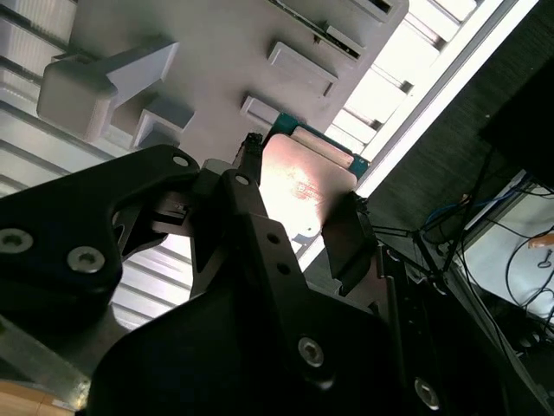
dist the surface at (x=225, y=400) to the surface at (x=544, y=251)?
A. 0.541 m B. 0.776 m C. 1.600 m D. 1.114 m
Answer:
C.
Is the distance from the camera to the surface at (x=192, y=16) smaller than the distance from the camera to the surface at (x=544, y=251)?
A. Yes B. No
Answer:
A.
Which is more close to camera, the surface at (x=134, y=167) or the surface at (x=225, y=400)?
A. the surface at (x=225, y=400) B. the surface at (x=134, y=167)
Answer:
A.
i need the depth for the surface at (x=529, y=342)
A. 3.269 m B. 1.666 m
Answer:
B.
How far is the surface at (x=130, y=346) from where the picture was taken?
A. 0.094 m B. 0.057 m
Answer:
B.
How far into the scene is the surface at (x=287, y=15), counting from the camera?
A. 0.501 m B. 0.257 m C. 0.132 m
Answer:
B.
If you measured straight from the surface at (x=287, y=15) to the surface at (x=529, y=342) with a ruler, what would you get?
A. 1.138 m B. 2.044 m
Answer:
B.
